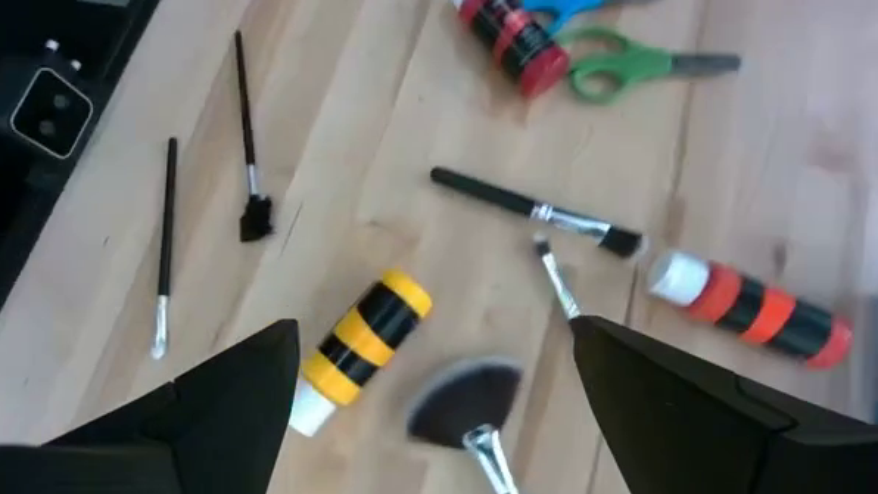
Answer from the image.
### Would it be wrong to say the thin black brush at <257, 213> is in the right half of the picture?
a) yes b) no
a

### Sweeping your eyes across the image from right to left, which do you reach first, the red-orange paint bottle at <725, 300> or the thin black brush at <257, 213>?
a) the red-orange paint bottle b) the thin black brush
a

